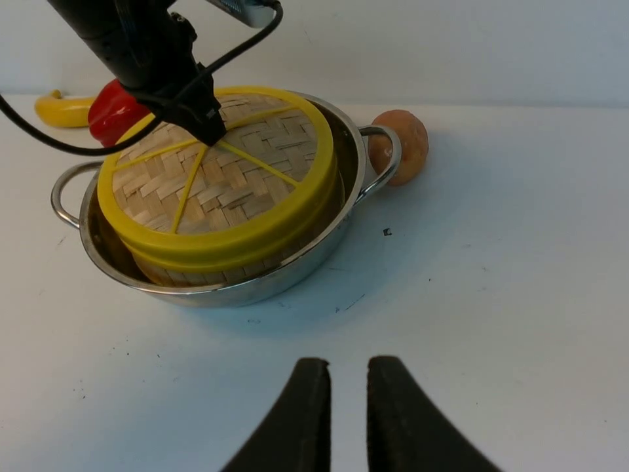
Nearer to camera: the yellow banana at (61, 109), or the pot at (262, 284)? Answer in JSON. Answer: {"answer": "pot"}
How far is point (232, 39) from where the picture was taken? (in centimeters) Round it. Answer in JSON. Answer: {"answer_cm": 73}
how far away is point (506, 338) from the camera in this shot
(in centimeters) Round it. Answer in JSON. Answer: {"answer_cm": 48}
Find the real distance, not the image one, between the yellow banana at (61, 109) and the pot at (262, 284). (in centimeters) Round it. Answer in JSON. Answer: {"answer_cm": 46}
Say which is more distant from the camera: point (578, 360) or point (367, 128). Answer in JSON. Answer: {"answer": "point (367, 128)"}
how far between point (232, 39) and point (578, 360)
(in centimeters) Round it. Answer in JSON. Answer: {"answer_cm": 53}
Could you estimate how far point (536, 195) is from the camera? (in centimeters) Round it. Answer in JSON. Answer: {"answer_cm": 57}
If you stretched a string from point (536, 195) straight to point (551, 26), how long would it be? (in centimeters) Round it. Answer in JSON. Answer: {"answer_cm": 17}
